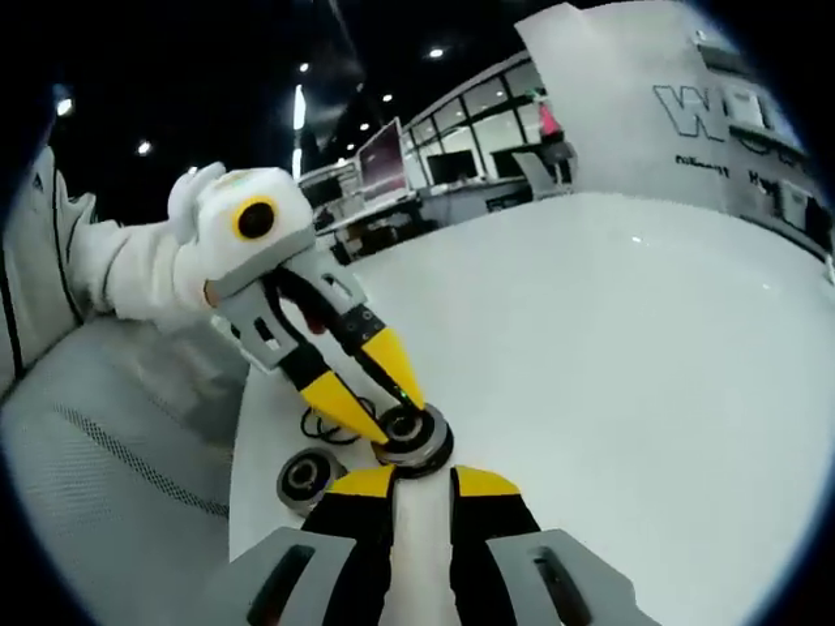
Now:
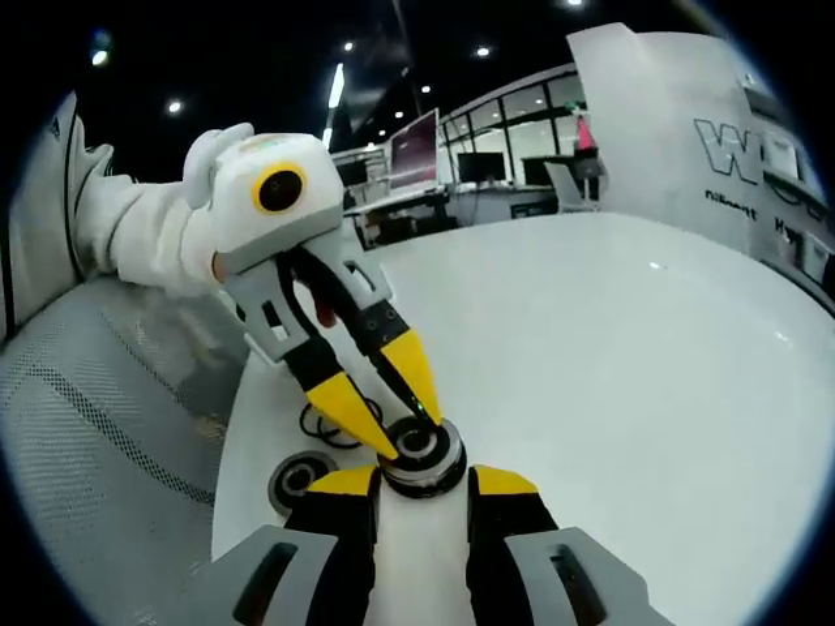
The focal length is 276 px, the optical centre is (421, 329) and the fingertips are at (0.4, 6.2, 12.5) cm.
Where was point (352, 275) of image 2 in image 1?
[331, 286]
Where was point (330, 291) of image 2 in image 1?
[314, 303]
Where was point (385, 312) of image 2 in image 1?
[362, 314]
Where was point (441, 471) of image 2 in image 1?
[428, 450]
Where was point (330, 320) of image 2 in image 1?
[320, 329]
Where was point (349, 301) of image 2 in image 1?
[329, 309]
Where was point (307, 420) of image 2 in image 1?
[307, 423]
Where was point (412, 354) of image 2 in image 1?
[391, 348]
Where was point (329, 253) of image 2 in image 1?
[307, 269]
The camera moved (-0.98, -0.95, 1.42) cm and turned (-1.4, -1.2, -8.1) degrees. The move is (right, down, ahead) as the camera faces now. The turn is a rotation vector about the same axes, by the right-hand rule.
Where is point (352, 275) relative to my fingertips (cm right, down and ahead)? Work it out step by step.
In image 1: (331, 286)
Lens distortion: too large to triangulate
Depth by eye: about 14.2 cm
Right of the camera = (x - centre x) * depth / focal length = (352 - 421) * 14.2 / 276 = -3.5 cm
Down from the camera = (y - centre y) * depth / focal length = (275 - 329) * 14.2 / 276 = -2.8 cm
From the fingertips = (right, down, depth) - fingertips = (-3.5, -2.8, 14.2) - (0.4, 6.2, 12.5) = (-3.9, -9.0, 1.7) cm
Between the fingers? no
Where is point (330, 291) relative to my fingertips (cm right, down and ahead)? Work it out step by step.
In image 1: (314, 303)
Lens distortion: too large to triangulate
Depth by eye: about 14.3 cm
Right of the camera: about -4.9 cm
Down from the camera: about -2.1 cm
From the fingertips = (right, down, depth) - fingertips = (-4.9, -2.1, 14.3) - (0.4, 6.2, 12.5) = (-5.3, -8.3, 1.8) cm
Between the fingers? no
